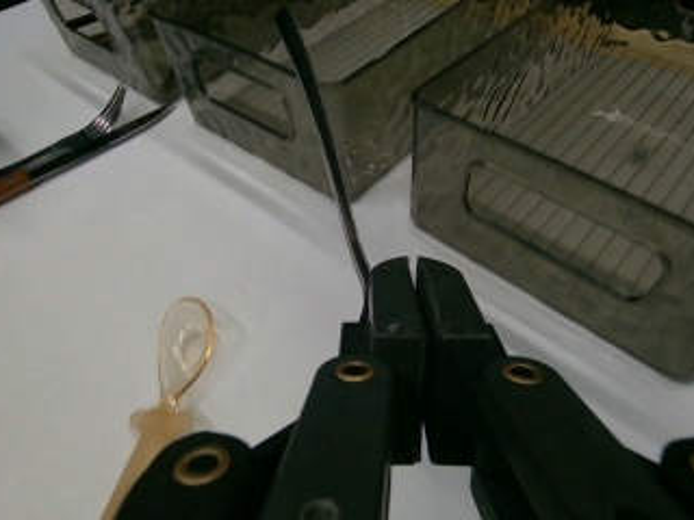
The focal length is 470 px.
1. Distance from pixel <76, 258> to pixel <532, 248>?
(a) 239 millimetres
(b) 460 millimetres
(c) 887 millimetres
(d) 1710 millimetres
a
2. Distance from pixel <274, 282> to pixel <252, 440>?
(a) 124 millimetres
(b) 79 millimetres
b
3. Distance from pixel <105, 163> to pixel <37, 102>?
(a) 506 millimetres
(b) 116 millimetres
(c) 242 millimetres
b
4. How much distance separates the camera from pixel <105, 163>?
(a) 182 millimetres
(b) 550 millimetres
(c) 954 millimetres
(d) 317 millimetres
d
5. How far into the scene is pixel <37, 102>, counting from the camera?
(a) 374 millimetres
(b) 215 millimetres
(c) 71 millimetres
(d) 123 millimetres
a
